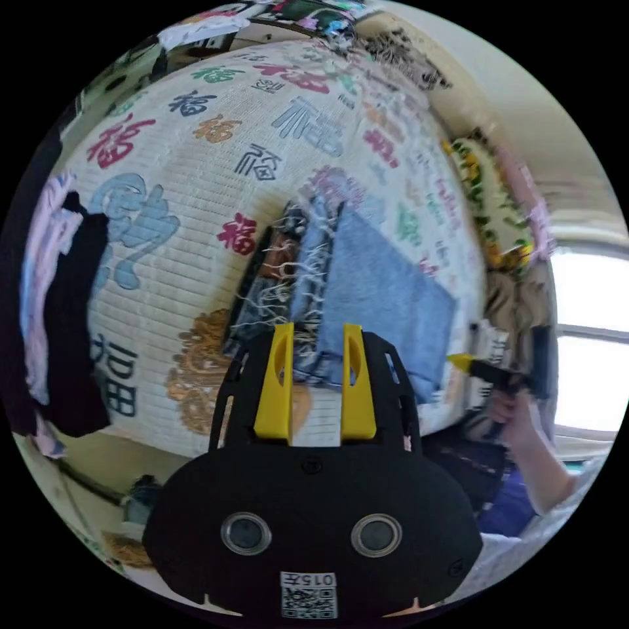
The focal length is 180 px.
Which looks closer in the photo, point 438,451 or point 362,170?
point 362,170

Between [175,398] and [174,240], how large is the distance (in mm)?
171

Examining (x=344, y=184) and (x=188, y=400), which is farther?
(x=344, y=184)

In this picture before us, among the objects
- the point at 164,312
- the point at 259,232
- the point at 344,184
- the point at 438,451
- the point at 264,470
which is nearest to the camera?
the point at 264,470

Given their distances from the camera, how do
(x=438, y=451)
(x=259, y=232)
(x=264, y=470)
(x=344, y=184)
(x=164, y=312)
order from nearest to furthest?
(x=264, y=470)
(x=164, y=312)
(x=259, y=232)
(x=344, y=184)
(x=438, y=451)

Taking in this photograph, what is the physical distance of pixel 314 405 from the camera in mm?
245

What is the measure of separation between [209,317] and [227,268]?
0.187ft

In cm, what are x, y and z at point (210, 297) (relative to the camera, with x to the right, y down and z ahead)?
(-11.5, -2.5, 17.8)

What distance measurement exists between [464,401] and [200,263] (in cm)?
93.8

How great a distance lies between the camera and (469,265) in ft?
1.974

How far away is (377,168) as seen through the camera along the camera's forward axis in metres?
0.299

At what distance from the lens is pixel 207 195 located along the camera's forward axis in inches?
6.36

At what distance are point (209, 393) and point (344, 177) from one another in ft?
1.222

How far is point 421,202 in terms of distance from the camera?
382mm

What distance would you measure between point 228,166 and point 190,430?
32.5 centimetres

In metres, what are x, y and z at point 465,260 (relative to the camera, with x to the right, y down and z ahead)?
(0.587, -0.240, 0.568)

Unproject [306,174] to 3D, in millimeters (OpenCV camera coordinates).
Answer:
(-17, -215, 221)

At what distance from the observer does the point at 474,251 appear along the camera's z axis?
0.683m

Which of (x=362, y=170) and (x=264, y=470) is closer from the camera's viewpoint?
(x=264, y=470)

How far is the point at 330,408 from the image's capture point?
25.9cm

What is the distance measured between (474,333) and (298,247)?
2.589 ft

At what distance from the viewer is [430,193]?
0.419m

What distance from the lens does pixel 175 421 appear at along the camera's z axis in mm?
152
